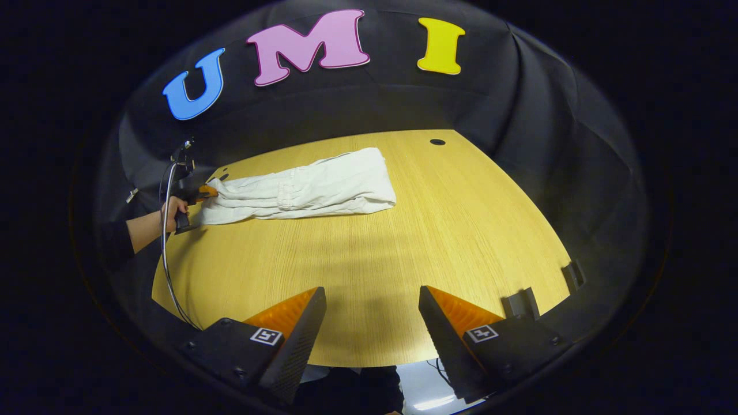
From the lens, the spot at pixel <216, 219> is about four hundred four millimetres away.
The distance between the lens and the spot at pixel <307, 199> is three hundred seventy-three millimetres.
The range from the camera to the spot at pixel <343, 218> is three hundred seventy-three millimetres.
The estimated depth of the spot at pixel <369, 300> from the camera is two hundred fifty millimetres.
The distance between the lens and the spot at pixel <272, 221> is three hundred eighty-six millimetres.
